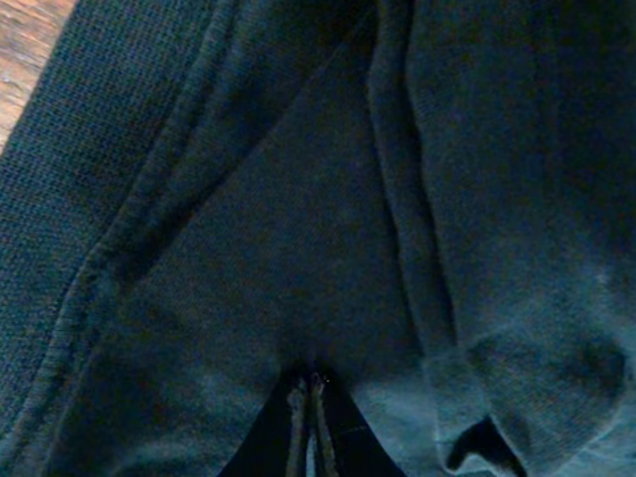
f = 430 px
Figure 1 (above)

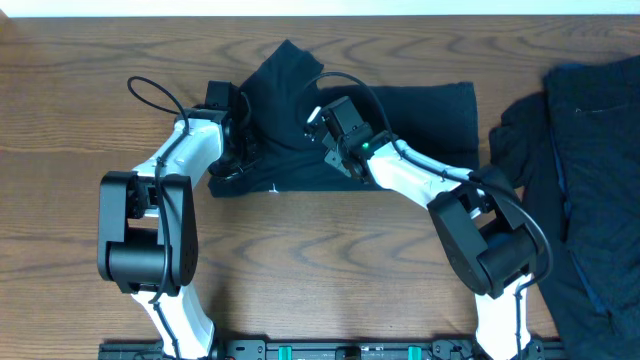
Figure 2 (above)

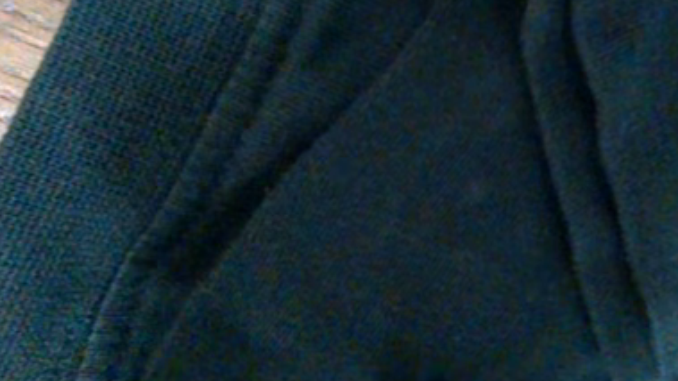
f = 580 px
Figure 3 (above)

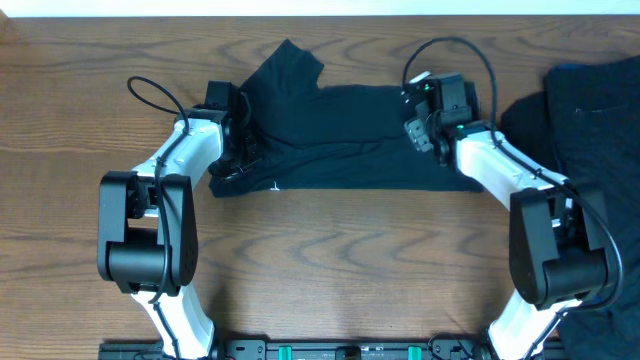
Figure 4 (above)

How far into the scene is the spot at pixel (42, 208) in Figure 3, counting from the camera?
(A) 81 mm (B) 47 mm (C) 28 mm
A
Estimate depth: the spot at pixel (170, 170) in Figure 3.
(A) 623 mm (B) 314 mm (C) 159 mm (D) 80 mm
D
